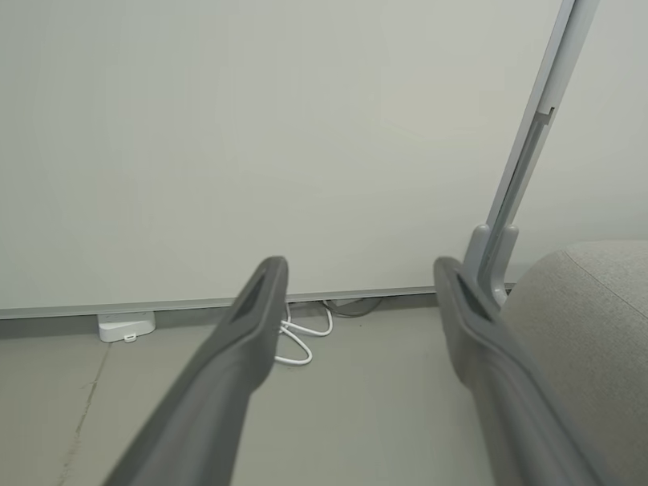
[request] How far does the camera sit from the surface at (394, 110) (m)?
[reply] The surface at (394, 110) appears at a camera distance of 0.653 metres.
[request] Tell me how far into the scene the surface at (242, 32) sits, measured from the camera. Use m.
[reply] Looking through the camera, the surface at (242, 32) is about 0.556 metres away.
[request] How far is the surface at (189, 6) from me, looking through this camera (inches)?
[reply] The camera sees the surface at (189, 6) at a depth of 20.9 inches.
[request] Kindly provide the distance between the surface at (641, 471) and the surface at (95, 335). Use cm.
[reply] In the real scene, the surface at (641, 471) and the surface at (95, 335) are separated by 86.4 centimetres, point to point.
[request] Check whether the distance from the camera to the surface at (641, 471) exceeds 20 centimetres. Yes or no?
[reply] Yes
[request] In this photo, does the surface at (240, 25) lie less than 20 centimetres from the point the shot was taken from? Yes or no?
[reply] No
